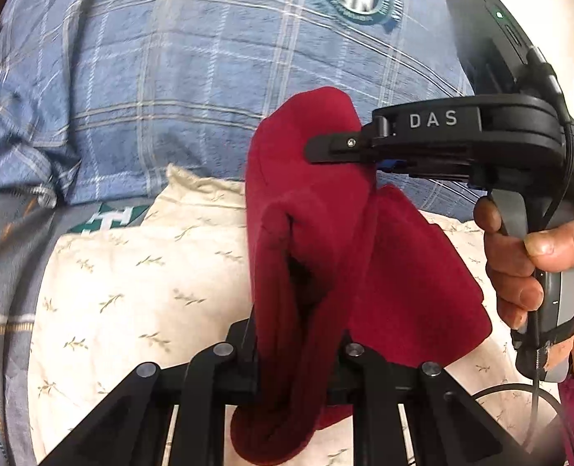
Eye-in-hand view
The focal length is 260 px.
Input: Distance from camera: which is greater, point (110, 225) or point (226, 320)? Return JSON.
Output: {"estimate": "point (110, 225)"}
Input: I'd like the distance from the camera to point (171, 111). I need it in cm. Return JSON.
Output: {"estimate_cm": 24.0}
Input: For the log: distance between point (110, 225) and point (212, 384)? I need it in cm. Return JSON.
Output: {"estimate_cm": 20.6}
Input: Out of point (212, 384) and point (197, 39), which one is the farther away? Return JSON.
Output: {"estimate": "point (197, 39)"}
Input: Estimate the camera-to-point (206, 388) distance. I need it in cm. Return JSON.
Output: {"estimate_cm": 6.0}
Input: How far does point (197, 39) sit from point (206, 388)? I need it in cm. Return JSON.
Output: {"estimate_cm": 31.7}
